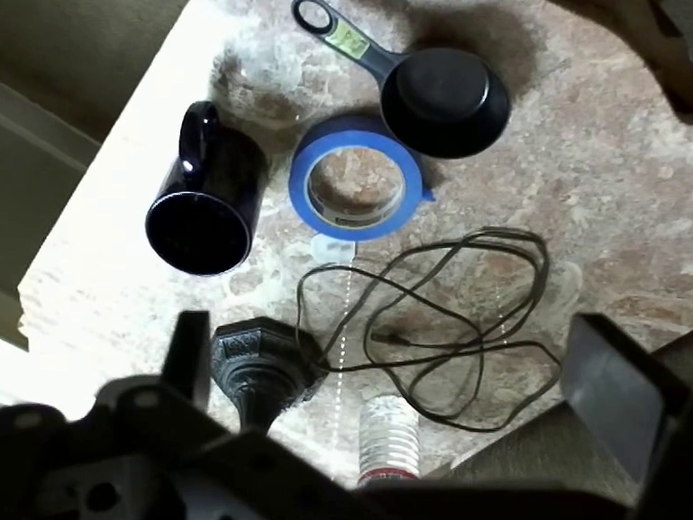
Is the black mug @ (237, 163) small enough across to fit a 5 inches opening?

yes

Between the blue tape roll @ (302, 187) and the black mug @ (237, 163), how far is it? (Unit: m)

roughly 0.059 metres

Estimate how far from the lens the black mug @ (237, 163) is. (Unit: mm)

roughly 514 millimetres

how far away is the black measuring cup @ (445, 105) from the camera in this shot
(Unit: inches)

roughly 19.6 inches

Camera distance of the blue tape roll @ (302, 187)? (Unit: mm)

roughly 538 millimetres

